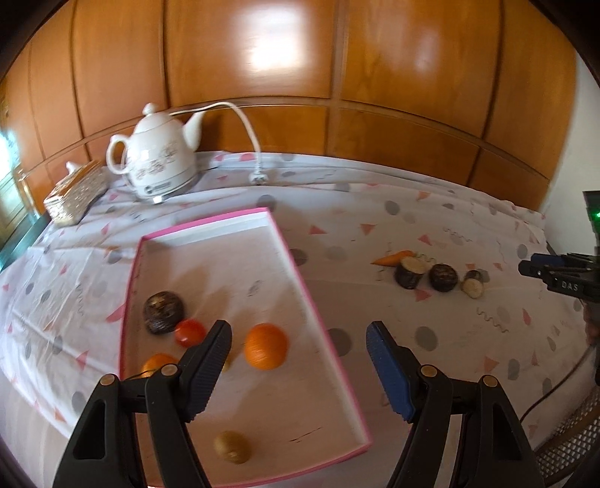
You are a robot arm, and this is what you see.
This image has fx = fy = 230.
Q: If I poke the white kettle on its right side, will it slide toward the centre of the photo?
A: no
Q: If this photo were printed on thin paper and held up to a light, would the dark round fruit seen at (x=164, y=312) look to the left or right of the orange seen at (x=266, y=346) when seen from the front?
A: left
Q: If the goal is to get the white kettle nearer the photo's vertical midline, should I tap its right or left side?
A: left
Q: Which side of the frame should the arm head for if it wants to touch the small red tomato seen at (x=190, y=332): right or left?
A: left
